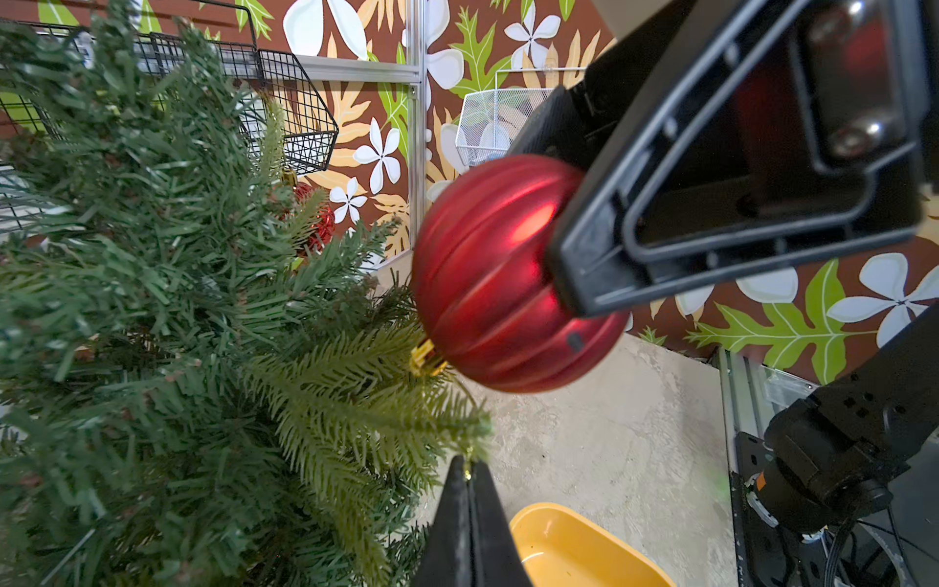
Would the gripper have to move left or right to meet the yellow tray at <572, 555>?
Right.

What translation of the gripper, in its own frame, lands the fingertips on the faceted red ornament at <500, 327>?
0.007 m right, 0.051 m up, 0.005 m back.

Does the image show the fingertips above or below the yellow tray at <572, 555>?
Above.

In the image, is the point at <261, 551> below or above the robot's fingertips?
Below.

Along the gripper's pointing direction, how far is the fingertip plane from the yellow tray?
0.117 m.

